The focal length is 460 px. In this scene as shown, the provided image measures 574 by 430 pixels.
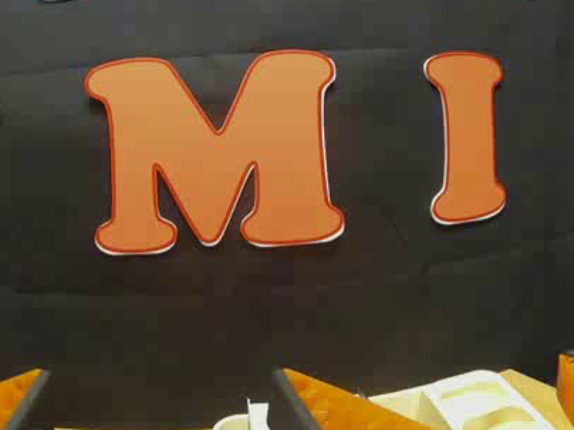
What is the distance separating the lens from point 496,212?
0.76 m

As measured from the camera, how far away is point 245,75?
657mm

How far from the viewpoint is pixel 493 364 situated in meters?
0.81

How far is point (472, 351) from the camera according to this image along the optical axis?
0.79 m

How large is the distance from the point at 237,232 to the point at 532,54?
683 millimetres

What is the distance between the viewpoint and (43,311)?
63.7cm

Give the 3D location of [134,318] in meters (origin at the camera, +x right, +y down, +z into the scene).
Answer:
(-0.229, 0.188, 0.663)

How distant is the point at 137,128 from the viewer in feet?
2.06

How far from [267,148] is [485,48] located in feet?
1.53

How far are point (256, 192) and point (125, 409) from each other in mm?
479

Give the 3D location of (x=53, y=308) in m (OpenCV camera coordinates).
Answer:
(-0.359, 0.179, 0.639)

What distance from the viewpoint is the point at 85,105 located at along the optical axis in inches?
24.30

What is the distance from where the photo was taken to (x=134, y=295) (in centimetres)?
65.7

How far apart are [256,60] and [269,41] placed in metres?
0.04

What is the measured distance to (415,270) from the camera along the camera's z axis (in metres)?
0.73

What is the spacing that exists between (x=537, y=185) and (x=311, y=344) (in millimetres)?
525

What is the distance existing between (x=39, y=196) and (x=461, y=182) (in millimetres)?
683

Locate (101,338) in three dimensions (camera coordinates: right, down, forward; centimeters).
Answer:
(-28.3, 23.2, 66.0)
